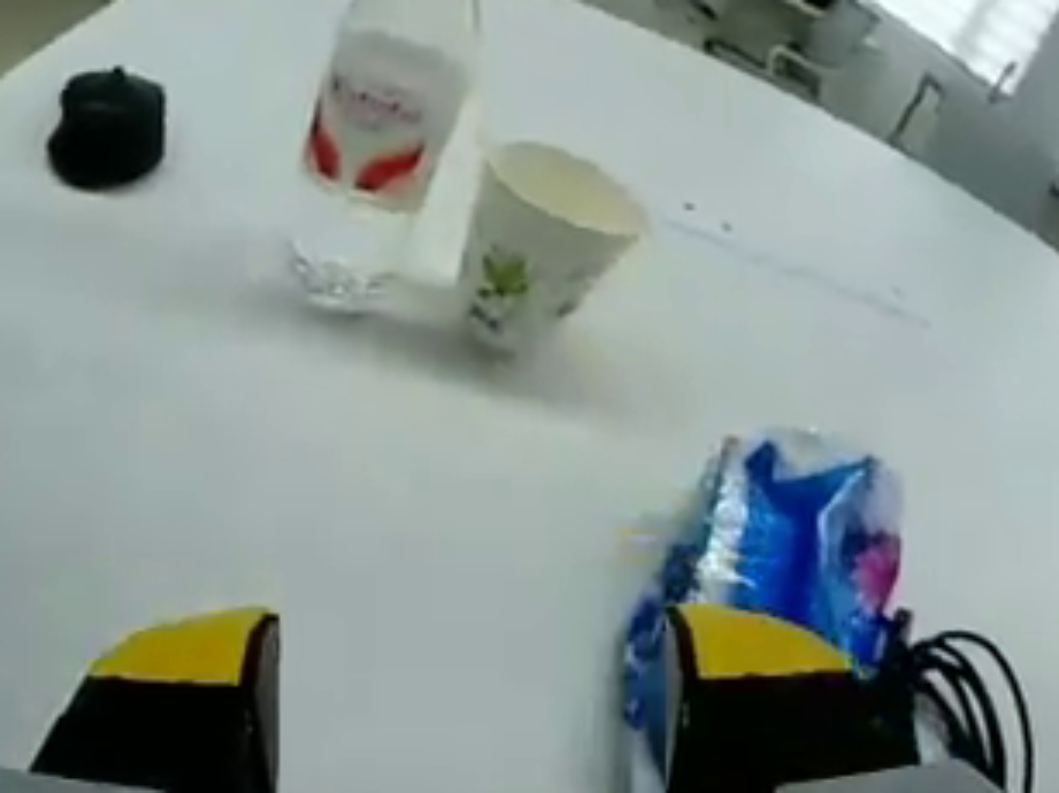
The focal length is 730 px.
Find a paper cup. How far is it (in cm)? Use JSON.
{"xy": [543, 239], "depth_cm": 29.0}
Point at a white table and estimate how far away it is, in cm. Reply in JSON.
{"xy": [32, 443], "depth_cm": 21.4}
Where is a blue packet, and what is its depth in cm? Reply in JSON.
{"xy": [784, 543], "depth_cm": 24.3}
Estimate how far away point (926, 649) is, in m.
0.237
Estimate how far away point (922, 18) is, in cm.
344.2
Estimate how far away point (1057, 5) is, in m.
2.404
